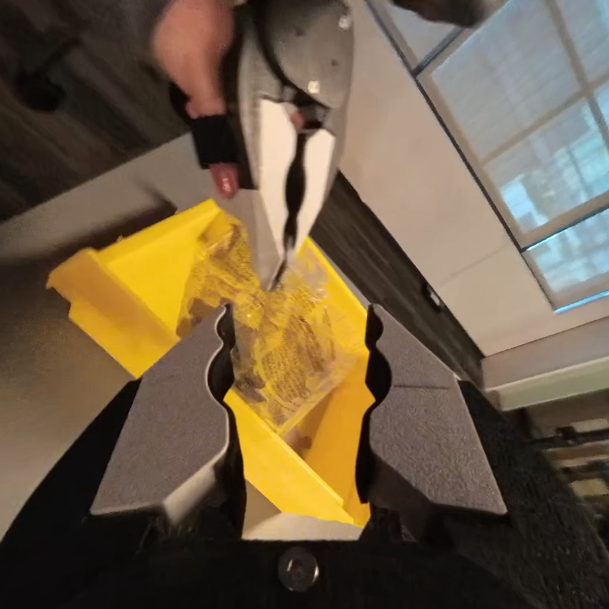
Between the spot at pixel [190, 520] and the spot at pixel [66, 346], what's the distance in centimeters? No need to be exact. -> 25
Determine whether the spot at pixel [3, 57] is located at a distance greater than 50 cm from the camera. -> yes
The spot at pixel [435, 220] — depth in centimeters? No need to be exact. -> 271
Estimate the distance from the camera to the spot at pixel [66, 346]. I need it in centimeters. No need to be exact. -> 25
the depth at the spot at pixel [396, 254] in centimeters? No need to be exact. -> 292
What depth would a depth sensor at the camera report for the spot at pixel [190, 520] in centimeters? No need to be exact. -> 6
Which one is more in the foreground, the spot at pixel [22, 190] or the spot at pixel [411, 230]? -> spot at pixel [22, 190]
